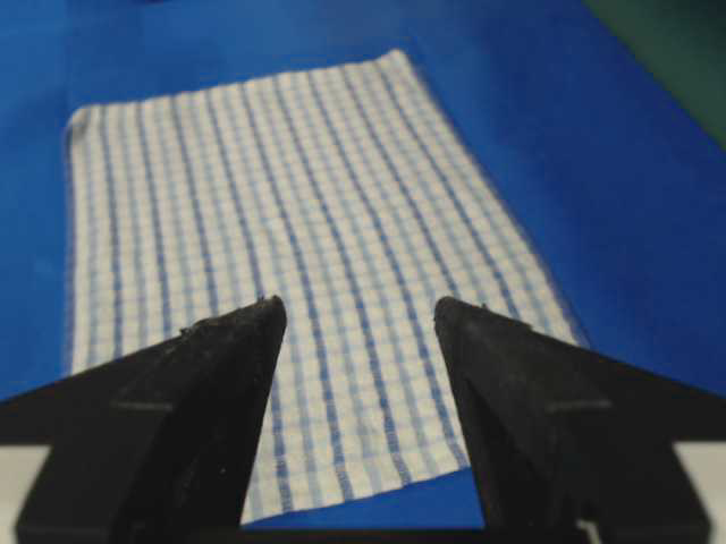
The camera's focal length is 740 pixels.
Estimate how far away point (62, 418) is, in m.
0.084
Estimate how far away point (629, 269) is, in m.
0.425
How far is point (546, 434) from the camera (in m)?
0.088
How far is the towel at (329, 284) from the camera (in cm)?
43.2
